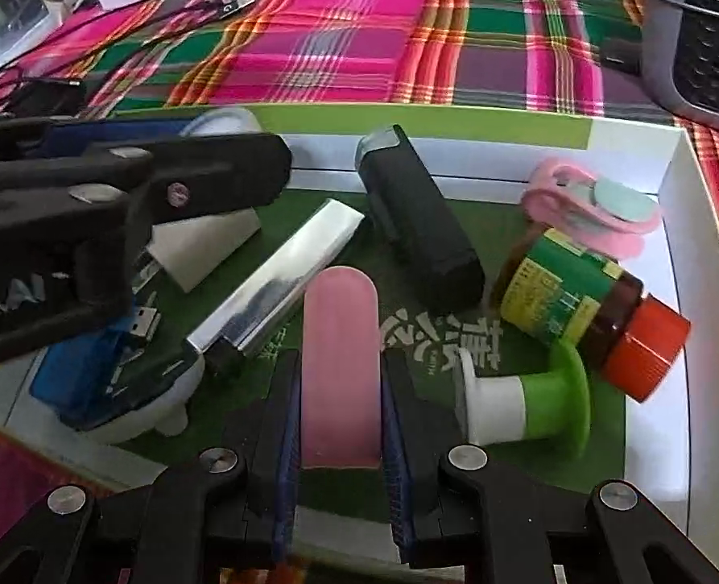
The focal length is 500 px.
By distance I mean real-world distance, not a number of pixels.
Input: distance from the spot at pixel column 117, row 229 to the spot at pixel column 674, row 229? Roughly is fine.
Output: approximately 17 cm
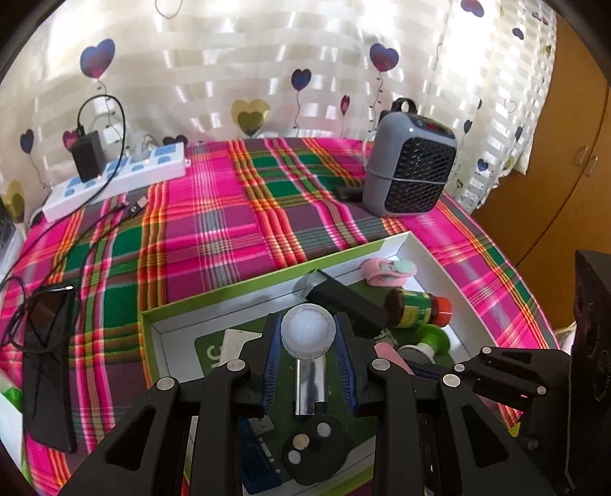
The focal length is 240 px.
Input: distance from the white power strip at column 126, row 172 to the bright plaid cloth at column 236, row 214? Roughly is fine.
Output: approximately 19 cm
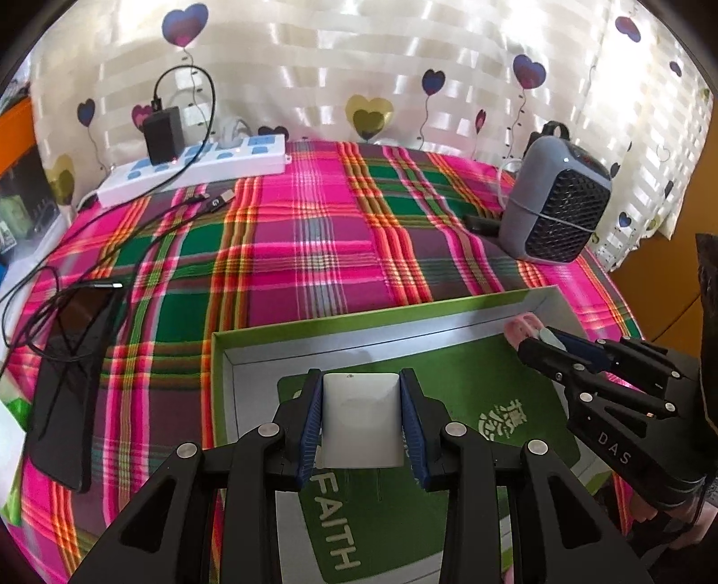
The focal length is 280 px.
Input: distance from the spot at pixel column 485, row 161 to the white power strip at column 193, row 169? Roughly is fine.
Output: approximately 47 cm
